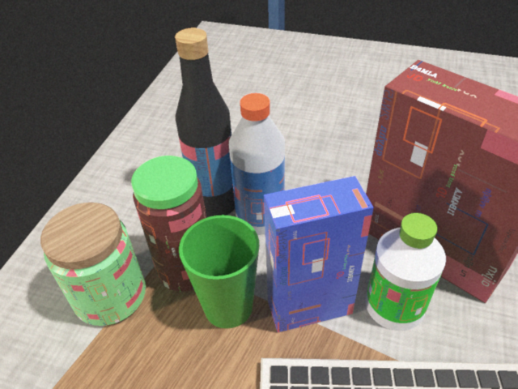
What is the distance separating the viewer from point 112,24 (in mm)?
2933

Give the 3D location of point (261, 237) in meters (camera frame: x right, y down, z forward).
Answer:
(0.003, 0.051, 0.590)

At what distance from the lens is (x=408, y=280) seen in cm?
43.6

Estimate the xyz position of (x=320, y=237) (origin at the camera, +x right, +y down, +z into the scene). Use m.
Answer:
(0.051, 0.036, 0.405)

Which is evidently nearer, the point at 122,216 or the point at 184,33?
the point at 184,33

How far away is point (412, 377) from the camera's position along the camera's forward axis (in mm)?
447

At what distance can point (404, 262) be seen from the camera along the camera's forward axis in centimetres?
43.4

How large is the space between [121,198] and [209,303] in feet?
0.800

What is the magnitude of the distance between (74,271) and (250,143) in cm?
20.8

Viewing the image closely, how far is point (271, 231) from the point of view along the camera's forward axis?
1.332 feet

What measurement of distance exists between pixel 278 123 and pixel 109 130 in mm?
1643

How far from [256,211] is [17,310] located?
28.3 cm

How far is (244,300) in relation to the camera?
1.550 feet

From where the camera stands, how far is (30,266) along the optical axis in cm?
57.1

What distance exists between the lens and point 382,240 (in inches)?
18.18

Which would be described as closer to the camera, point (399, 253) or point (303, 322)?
point (399, 253)

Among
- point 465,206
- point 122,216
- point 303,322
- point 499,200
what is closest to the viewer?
point 499,200
